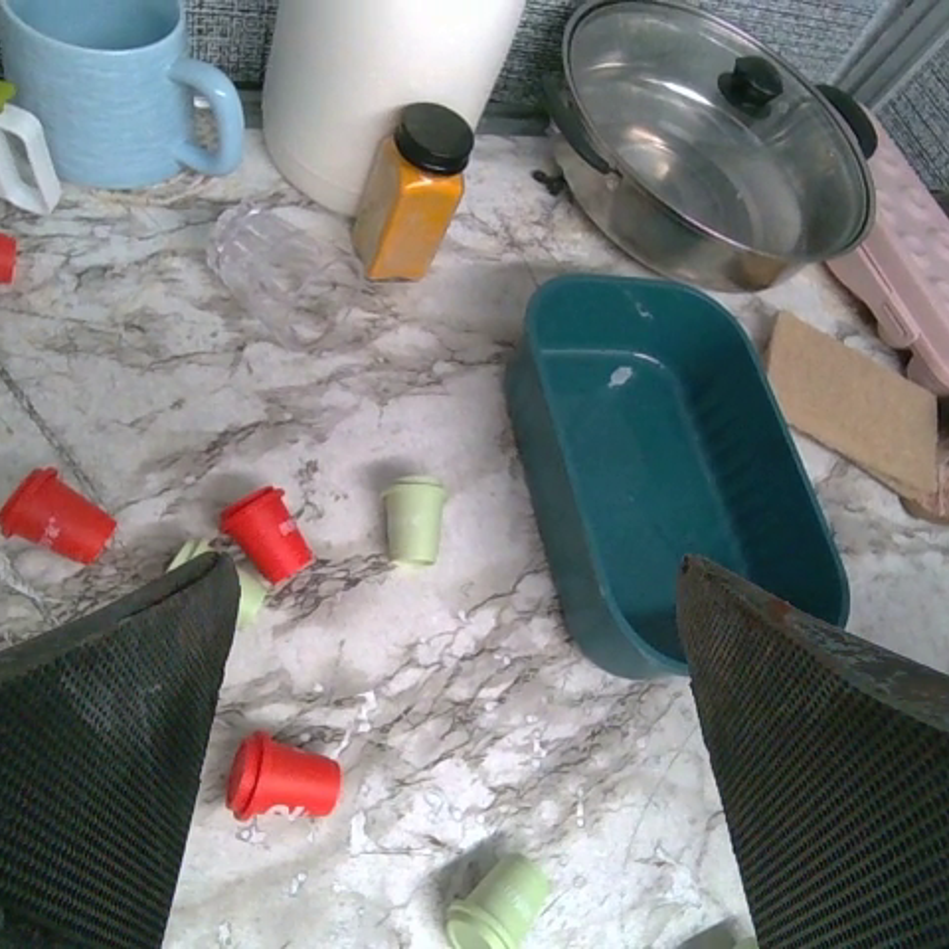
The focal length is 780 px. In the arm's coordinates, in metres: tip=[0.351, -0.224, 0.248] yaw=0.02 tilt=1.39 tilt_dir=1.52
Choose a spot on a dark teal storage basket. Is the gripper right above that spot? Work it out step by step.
Dark teal storage basket: pixel (657, 453)
Where the gripper would land: (270, 746)
Error right in the image ≈ 0.233 m
Error up in the image ≈ 0.201 m
Image right, in the arm's axes = (cos(yaw), sin(yaw)) = (cos(0.02), sin(0.02)) = (1.000, 0.020)
Image up, in the arm's axes = (-sin(yaw), cos(yaw)) = (-0.020, 1.000)
Move = error right × image right + error up × image up = 0.233 × (1.000, 0.020) + 0.201 × (-0.020, 1.000) = (0.229, 0.206) m
New position = tip + move = (0.351, -0.224) + (0.229, 0.206) = (0.580, -0.018) m
Distance to move = √(0.229² + 0.206²) = 0.308 m
Lined up (within 0.02 m)? 0.308 ≥ 0.02, so no
